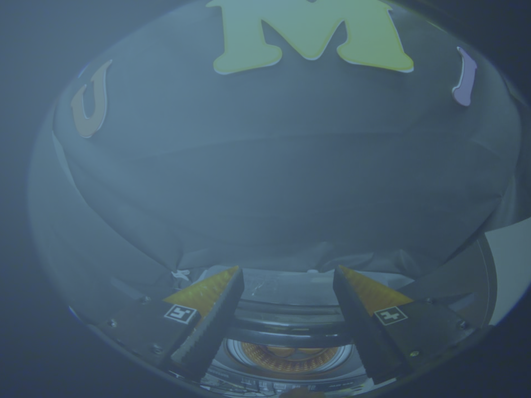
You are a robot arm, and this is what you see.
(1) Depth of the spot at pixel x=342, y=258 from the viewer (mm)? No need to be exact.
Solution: The camera is 952 millimetres from the spot at pixel x=342, y=258.
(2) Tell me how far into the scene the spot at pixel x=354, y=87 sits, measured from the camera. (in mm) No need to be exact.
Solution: Somewhere near 237 millimetres.
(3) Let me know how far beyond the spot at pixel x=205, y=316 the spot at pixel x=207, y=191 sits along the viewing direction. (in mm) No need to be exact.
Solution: About 461 millimetres.
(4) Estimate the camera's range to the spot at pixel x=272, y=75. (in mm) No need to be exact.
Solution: That's 244 millimetres.
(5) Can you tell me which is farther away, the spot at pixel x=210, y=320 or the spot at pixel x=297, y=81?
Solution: The spot at pixel x=297, y=81 is further.
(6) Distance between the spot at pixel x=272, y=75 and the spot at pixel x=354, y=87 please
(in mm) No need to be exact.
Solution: ~153 millimetres
